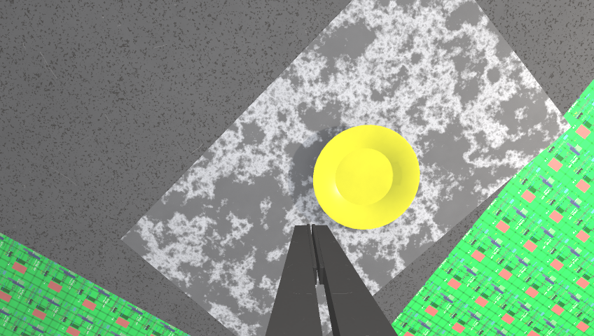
**Question:** How far from the camera would you say the plate near <366, 177> is? [cm] Format: JSON
**Answer:** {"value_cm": 38.3}

**Question:** How far away from the viewer does the spot at <538, 150> sit? [cm] Format: JSON
**Answer:** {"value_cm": 38.4}

**Question:** Where along the depth axis is the spot at <527, 255>, counting from the camera? [cm] Format: JSON
**Answer:** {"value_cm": 107.6}

